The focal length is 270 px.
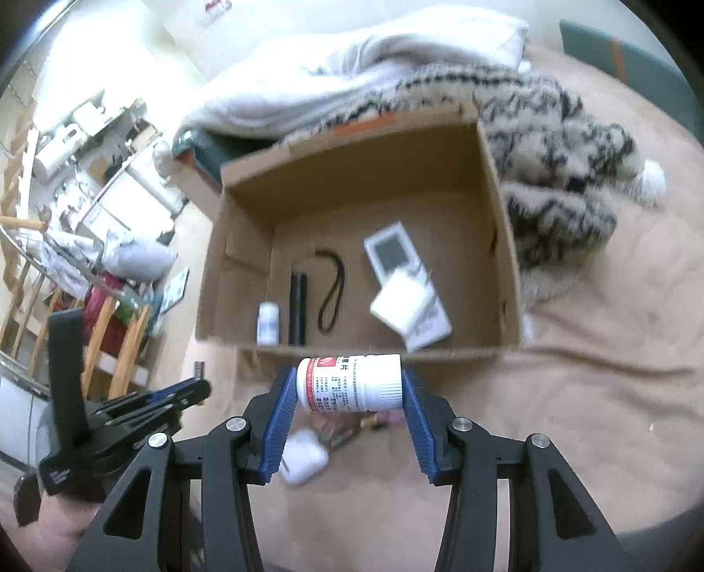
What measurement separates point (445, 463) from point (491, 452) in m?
0.013

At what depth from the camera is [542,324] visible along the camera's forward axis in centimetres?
20.6

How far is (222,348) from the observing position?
0.348 metres

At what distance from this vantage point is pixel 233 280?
29.5cm

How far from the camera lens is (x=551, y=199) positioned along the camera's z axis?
0.591 feet

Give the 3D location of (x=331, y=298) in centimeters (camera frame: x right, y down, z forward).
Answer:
(-2.2, -0.8, 30.5)

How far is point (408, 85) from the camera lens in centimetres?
34.8

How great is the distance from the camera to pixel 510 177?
0.749ft

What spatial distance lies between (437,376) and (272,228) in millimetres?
286

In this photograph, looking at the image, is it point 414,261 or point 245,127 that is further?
point 245,127

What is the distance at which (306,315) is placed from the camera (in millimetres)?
313

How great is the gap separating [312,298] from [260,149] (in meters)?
0.584

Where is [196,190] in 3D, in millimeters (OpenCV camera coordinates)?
(-580, -431, 834)

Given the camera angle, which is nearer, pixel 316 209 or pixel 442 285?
pixel 442 285

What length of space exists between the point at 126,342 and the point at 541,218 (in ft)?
5.679

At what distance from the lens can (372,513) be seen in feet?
0.606

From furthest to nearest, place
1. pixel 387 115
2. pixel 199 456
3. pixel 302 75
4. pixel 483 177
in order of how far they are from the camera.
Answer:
1. pixel 302 75
2. pixel 387 115
3. pixel 483 177
4. pixel 199 456

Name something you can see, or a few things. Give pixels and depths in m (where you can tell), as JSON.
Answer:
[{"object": "white square block", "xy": [401, 304], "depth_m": 0.220}, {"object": "white earbud case", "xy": [304, 456], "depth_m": 0.213}, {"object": "tan blanket", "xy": [594, 418]}]
